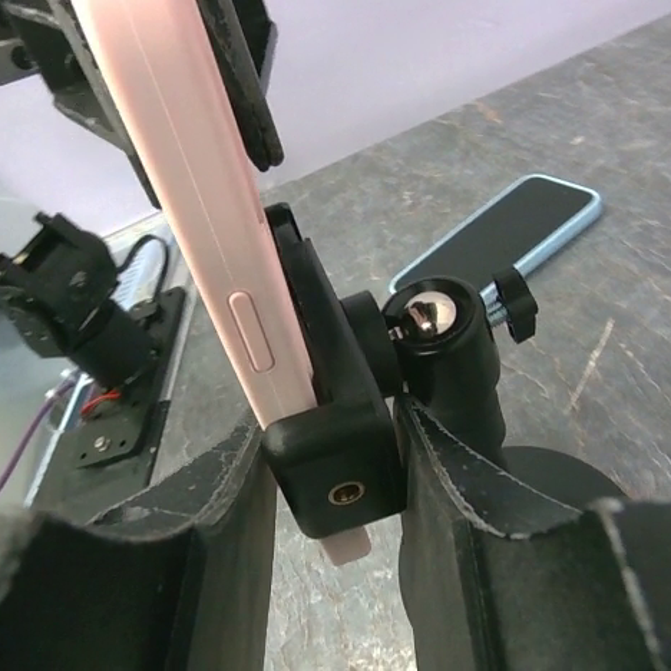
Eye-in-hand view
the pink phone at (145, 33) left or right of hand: left
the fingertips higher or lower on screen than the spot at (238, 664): higher
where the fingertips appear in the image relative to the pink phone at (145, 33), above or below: below
